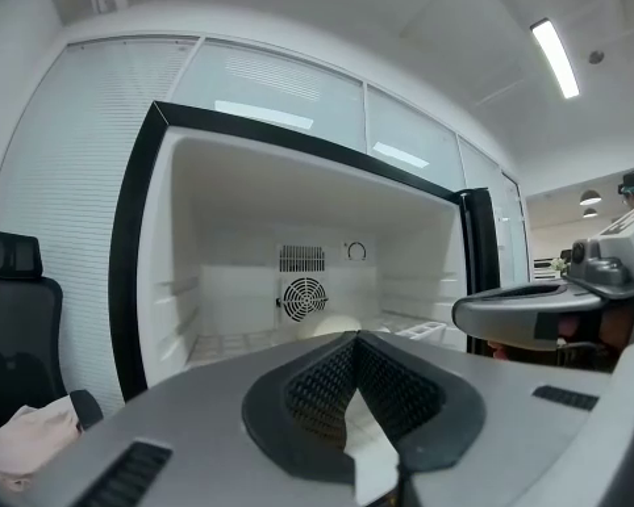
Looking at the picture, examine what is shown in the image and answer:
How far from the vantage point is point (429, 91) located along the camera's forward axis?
131.7cm

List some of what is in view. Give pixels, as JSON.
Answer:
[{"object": "plate", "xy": [326, 326]}]

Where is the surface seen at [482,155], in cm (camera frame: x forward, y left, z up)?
(157.3, -180.8, 109.3)

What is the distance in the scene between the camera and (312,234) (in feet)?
1.22

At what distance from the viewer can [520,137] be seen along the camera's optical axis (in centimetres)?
194.5

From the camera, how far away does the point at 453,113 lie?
4.686 feet

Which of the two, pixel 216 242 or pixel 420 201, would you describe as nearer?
pixel 420 201

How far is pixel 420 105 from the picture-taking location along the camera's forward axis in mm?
1227

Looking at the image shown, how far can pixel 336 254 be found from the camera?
15.33 inches

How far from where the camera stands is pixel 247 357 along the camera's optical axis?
0.08 meters

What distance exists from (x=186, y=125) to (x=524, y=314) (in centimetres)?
25.7

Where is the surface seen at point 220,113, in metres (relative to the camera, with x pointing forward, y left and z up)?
(0.127, 0.078, 0.103)

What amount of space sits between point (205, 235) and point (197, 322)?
12.6 centimetres

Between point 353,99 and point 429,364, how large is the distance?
54.29 inches

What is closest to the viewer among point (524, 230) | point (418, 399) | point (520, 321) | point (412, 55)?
point (418, 399)

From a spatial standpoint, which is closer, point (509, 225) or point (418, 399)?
point (418, 399)

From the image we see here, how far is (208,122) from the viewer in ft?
0.41

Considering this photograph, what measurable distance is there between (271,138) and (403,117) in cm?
148.1
